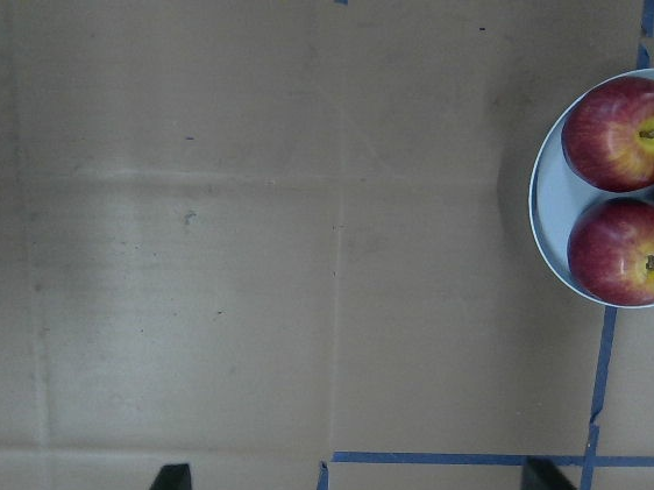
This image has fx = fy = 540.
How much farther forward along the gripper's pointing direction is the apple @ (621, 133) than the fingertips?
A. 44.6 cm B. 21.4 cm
B. 21.4 cm
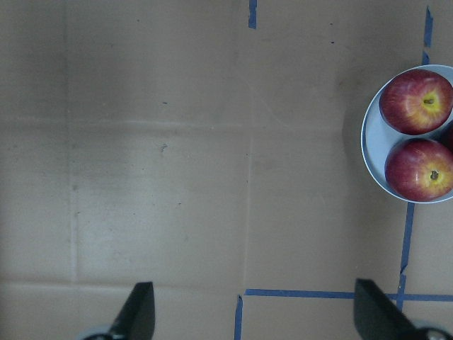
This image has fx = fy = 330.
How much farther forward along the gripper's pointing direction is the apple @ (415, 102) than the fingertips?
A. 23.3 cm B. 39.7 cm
A. 23.3 cm
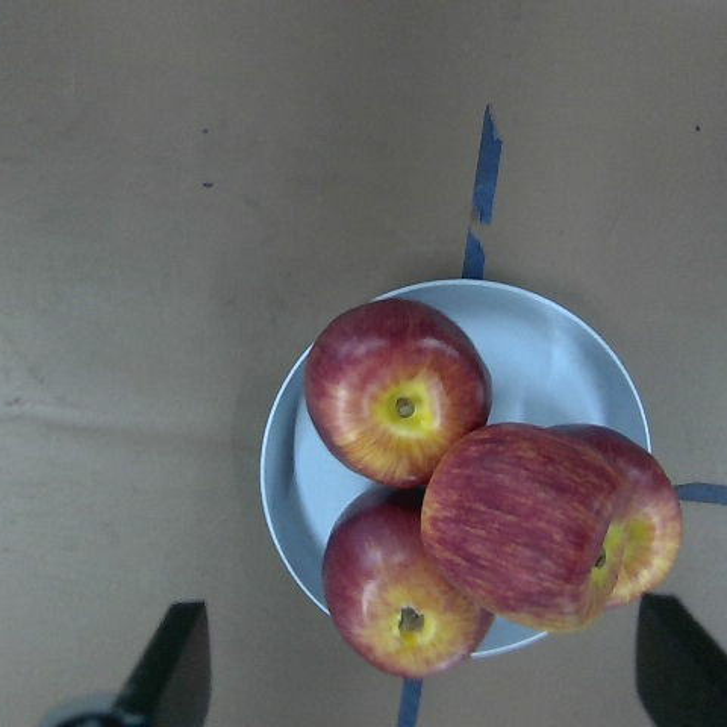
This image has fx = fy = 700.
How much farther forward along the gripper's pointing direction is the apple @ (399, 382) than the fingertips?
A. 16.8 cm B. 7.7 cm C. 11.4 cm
C. 11.4 cm
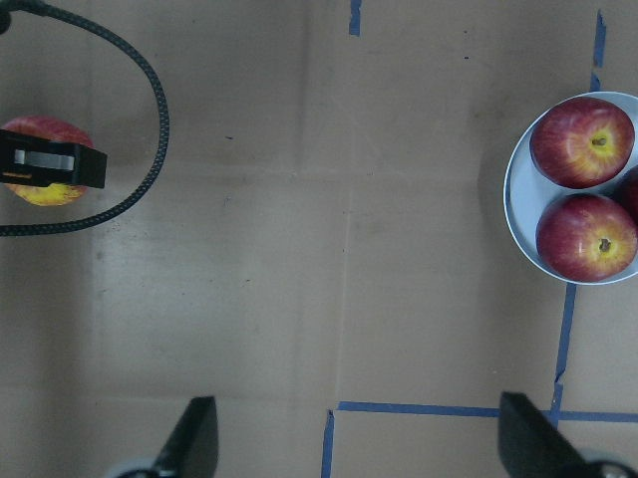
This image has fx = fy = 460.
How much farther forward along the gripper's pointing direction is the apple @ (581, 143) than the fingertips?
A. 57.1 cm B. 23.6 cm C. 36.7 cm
B. 23.6 cm
